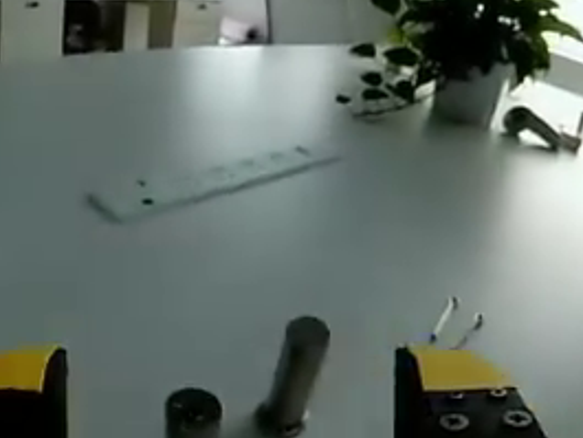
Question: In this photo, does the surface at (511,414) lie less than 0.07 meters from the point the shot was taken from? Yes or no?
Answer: No.

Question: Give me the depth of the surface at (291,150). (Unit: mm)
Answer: 542 millimeters.

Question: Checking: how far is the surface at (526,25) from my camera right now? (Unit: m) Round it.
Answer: 0.71 meters.

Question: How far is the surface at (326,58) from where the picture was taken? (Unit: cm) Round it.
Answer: 119 centimeters.

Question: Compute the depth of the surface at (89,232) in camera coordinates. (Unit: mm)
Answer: 325 millimeters.

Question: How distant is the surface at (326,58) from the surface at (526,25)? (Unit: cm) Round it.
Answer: 59 centimeters.

